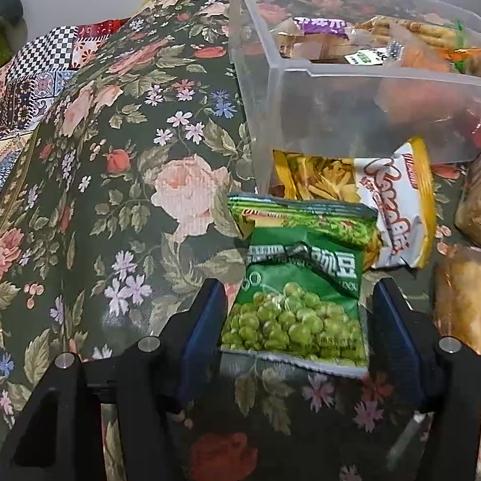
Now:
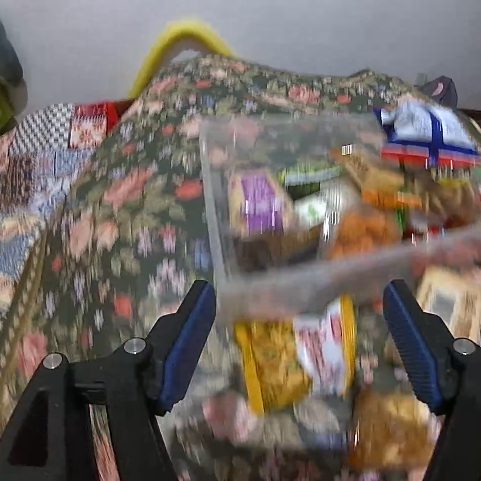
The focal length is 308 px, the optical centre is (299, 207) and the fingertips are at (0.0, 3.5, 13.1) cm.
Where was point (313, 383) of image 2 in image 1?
[382, 247]
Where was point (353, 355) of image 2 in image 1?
[431, 214]
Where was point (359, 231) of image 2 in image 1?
[421, 65]
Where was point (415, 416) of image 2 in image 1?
out of view
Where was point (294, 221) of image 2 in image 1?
[343, 55]
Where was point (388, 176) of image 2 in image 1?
[449, 31]
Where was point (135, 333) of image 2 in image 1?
[131, 192]
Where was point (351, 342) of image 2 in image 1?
[428, 195]
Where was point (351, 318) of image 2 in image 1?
[426, 165]
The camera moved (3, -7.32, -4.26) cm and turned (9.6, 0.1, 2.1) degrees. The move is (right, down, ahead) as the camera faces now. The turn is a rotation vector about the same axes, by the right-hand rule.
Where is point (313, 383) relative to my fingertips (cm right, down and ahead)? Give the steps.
Same point in image 1: (382, 247)
Lens distortion: too large to triangulate
Depth by eye: about 17.3 cm
Right of the camera: about 0.9 cm
Down from the camera: about 11.2 cm
Offset = (right, down, depth) - fingertips = (0.9, 11.2, 17.3) - (0.0, 3.5, 13.1) = (0.9, 7.7, 4.2) cm
Is that point where the fingertips would close? no
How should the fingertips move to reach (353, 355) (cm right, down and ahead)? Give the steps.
Same point in image 1: (431, 214)
Lens distortion: too large to triangulate
Depth by eye: about 17.9 cm
Right of the camera: about 3.4 cm
Down from the camera: about 9.5 cm
Offset = (right, down, depth) - fingertips = (3.4, 9.5, 17.9) - (0.0, 3.5, 13.1) = (3.4, 6.0, 4.8) cm
Is that point where the fingertips would close? no
